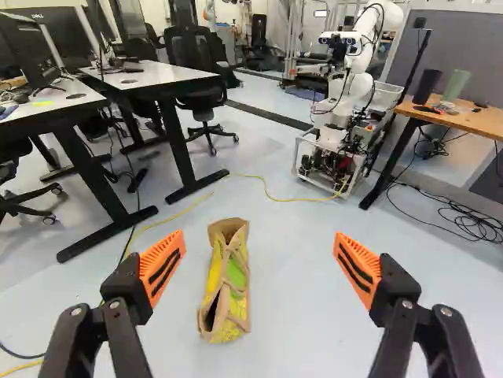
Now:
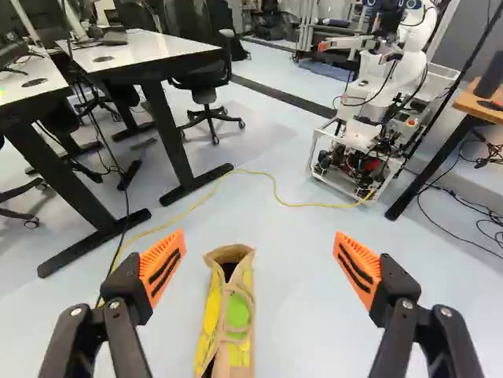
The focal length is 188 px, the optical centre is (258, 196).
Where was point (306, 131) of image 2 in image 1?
[291, 142]
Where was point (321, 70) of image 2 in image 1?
[304, 95]
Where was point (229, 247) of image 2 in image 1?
[228, 220]
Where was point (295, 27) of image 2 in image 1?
[281, 60]
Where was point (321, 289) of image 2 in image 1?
[306, 262]
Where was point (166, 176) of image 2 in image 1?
[170, 180]
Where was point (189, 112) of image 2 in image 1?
[189, 129]
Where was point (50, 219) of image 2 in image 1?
[65, 217]
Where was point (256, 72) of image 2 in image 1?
[248, 97]
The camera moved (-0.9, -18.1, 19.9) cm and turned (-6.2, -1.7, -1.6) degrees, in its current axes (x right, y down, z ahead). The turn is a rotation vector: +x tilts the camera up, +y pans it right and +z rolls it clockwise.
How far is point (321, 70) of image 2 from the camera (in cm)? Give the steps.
Match in image 1: (304, 95)
Lens distortion: small
With the camera's turn undone = (304, 95) rotated by (6.2, 1.7, 1.6) degrees = (317, 68)
Parallax in x = 317 - 321 = -4 px, too small to triangulate
Estimated depth ≈ 331.4 cm
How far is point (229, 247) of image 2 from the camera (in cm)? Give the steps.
Match in image 1: (228, 220)
Lens distortion: small
With the camera's turn undone = (228, 220) rotated by (6.2, 1.7, 1.6) degrees = (234, 199)
Parallax in y = 199 - 247 = -48 px
Pixels from centre = 199 - 196 = 3 px
Depth = (focal length · move down - pixels from centre · move ahead) / parallax = (188 · (-18.1) - 3 · 19.9) / (-48) = (-3402.8 - 59.7) / (-48) = -3462.5 / (-48) = 72.1 cm
